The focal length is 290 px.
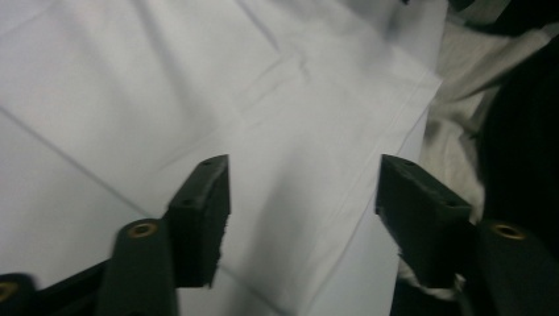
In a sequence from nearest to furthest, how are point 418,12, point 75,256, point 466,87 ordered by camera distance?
point 75,256, point 418,12, point 466,87

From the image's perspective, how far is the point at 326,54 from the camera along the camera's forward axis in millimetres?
205

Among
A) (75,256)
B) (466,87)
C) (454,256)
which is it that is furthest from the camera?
(466,87)

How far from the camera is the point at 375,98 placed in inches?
7.79

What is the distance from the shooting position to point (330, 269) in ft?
0.494

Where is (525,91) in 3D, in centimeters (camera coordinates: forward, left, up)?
(29.3, -25.4, 6.9)

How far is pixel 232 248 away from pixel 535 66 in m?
0.372

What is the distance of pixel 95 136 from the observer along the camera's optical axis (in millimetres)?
155

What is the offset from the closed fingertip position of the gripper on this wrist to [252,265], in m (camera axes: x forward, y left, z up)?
(0.031, 0.023, -0.047)

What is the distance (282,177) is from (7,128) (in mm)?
148

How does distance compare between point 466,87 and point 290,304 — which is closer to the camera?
point 290,304

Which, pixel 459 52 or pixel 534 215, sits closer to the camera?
pixel 534 215

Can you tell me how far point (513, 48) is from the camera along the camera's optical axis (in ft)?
1.115

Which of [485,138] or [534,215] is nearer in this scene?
[534,215]

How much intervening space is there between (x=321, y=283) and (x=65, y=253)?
124 millimetres

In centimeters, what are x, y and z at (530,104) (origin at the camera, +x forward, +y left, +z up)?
(27.5, -24.3, 5.2)

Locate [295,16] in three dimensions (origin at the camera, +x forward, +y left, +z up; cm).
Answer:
(21.3, -1.2, 10.6)

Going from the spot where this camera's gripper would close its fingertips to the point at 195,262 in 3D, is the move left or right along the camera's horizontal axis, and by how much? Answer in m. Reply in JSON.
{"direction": "left", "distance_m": 0.030}

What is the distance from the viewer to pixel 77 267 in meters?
0.131

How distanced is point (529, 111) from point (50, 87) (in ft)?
1.263

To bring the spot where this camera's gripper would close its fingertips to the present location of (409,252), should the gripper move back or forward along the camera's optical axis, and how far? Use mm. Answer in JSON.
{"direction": "back", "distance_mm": 32}

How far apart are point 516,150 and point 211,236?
1.013 feet

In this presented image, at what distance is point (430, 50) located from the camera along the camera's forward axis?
0.226 metres

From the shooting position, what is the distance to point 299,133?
178mm

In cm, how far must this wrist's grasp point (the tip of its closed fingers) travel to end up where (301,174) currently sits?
5.4

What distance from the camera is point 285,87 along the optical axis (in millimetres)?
188

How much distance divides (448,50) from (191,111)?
33.6 cm
